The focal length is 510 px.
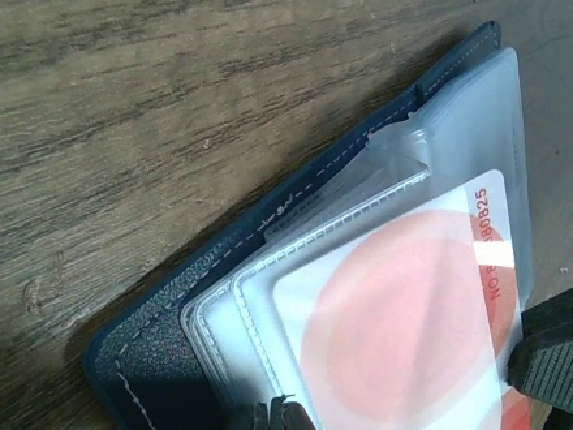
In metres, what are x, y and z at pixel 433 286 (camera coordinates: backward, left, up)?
(-0.106, -0.030, -0.015)

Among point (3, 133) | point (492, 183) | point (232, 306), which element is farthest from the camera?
point (492, 183)

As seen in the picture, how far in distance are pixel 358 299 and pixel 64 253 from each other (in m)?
0.054

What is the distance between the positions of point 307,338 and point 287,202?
0.026 metres

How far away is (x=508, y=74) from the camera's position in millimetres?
150

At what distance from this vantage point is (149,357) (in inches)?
3.08

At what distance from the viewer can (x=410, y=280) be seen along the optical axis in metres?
0.104

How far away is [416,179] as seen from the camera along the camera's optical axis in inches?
4.46

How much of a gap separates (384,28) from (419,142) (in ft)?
0.107

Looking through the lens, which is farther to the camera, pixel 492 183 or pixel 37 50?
pixel 492 183

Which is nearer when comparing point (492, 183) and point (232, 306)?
point (232, 306)

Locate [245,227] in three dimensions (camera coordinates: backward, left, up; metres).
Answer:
(-0.093, 0.008, -0.002)

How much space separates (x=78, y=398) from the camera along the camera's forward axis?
0.072 metres

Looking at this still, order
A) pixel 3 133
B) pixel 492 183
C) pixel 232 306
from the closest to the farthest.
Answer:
pixel 3 133 < pixel 232 306 < pixel 492 183

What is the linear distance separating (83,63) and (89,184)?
0.017 m

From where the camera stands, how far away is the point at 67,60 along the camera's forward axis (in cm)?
7.0

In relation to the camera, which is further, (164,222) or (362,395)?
(362,395)

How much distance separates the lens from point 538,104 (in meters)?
0.226

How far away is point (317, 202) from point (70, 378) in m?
0.055

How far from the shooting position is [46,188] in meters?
0.068

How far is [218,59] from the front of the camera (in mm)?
90

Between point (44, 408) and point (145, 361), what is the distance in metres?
0.016

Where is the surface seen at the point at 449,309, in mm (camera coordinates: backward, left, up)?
(-109, -35, -20)
